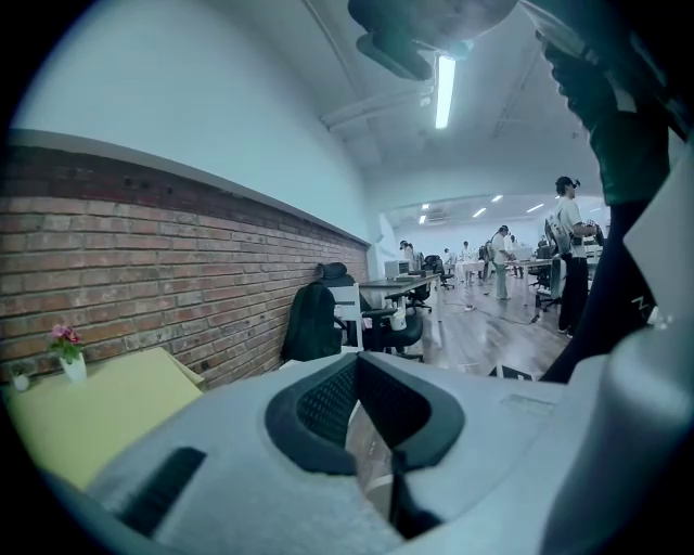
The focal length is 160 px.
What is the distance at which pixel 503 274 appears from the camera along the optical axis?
2665 millimetres

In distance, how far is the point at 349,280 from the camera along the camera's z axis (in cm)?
163.0

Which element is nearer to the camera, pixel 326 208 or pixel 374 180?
pixel 326 208

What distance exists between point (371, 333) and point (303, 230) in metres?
1.01

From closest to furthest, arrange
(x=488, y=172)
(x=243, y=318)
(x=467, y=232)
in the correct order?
(x=243, y=318) → (x=488, y=172) → (x=467, y=232)

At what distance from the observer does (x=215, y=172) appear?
1.692ft

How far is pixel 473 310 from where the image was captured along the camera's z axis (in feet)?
8.14

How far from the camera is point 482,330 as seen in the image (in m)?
1.72

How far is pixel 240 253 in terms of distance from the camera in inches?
30.70

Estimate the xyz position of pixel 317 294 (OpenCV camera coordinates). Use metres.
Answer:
(-0.213, 0.127, 1.002)

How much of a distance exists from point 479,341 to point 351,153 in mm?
3450

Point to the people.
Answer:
[498, 255]

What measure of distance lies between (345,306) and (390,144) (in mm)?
3185

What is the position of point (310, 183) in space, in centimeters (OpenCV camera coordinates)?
(-34.7, -77.4, 127.0)

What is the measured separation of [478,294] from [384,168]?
3.70m

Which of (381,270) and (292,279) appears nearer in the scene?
(292,279)

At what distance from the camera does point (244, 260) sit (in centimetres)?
80.3

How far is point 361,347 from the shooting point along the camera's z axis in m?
1.03
